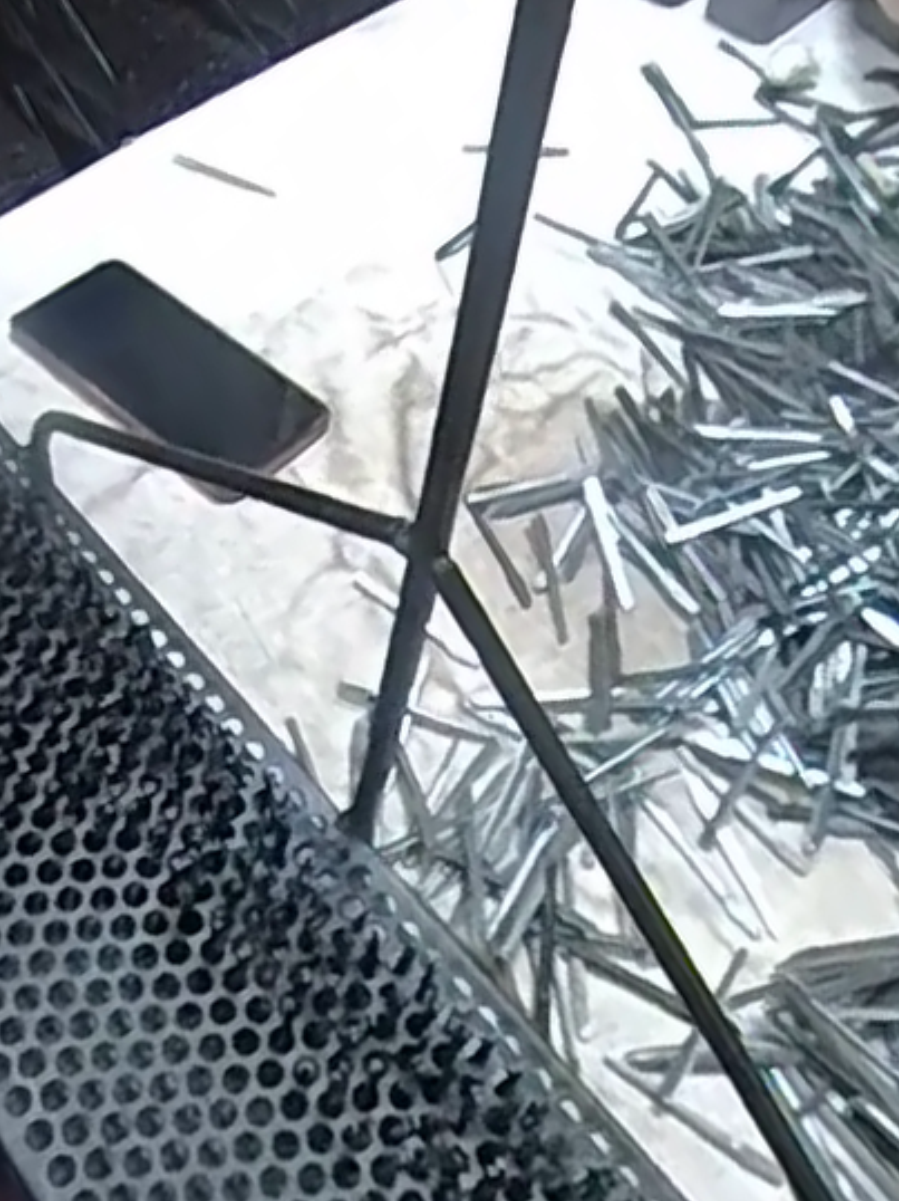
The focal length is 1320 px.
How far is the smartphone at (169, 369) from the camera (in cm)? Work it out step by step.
Edges: (51, 292), (294, 461)
True size across the line of sight ≈ 15.0 cm
Apparent size = √((294 - 51)² + (461 - 292)²) = 296 px
Distance = focal length · true size / apparent size = 1320 · 15.0 / 296 = 66.9 cm
